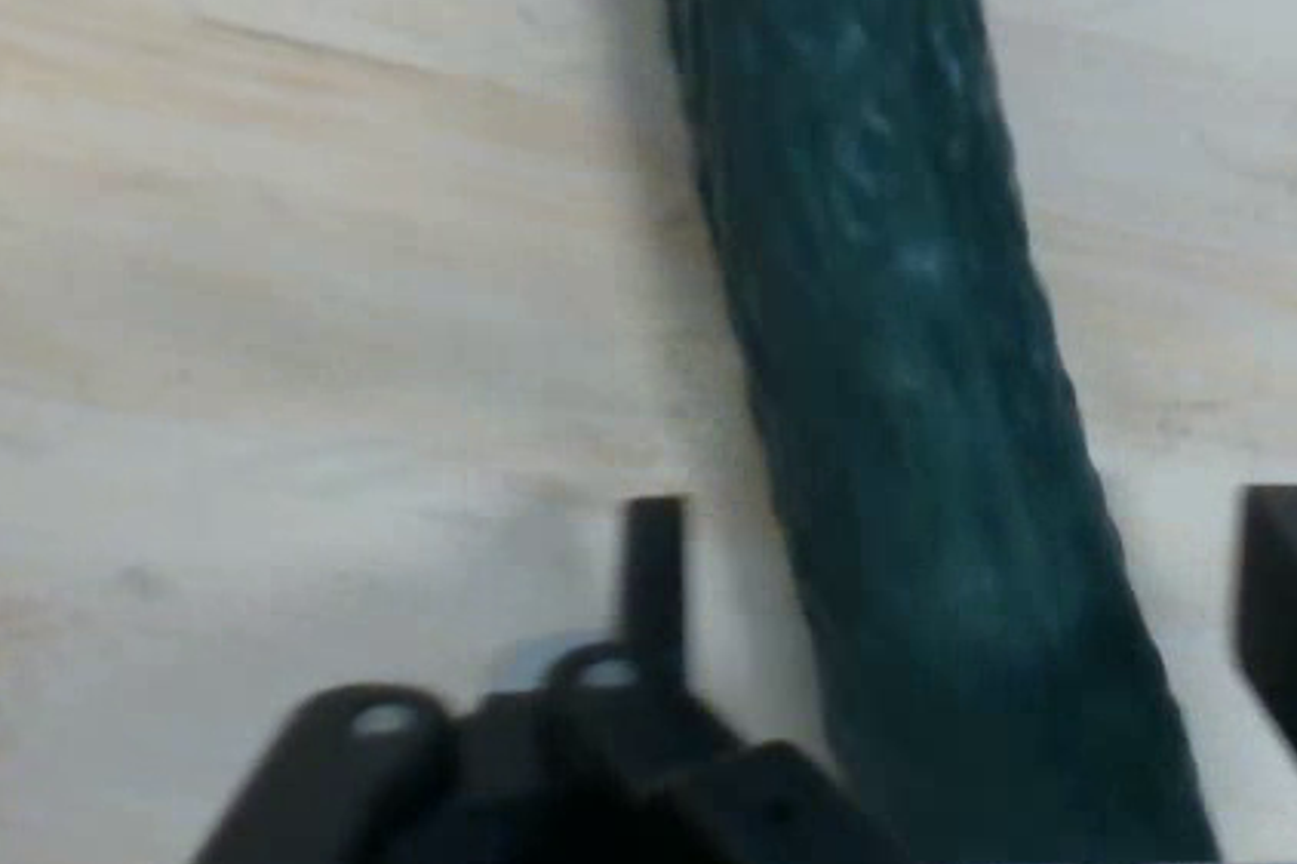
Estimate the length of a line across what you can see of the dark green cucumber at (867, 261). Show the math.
Physical size ≈ 3.2 cm
Edges: (729, 297), (1021, 223)
Size in the image = √((1021 - 729)² + (297 - 223)²) = 301 px
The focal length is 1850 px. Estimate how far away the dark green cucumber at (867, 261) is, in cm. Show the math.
Depth = focal length × physical size / size in the image = 1850 × 3.2 / 301 = 19.7 cm
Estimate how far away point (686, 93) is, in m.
0.211
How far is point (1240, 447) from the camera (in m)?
0.233
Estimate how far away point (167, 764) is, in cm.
21.0
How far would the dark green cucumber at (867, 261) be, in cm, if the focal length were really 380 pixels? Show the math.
Depth = focal length × physical size / size in the image = 380 × 3.2 / 301 = 4.0 cm
